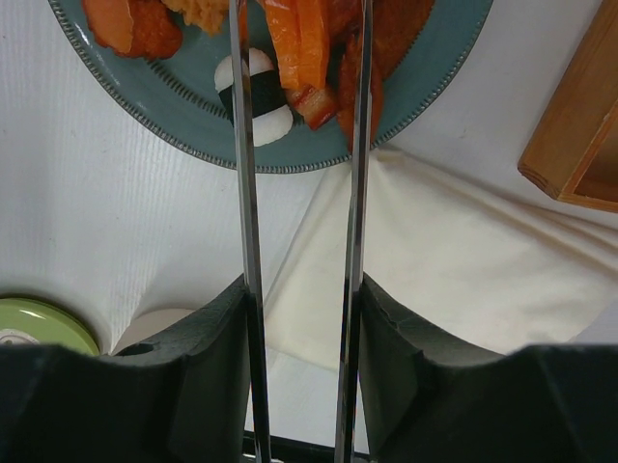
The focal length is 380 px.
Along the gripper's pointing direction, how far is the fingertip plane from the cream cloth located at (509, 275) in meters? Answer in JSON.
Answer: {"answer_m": 0.064}
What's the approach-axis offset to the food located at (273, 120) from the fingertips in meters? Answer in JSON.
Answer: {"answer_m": 0.088}
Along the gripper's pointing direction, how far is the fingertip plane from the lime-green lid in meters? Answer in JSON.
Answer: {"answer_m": 0.055}
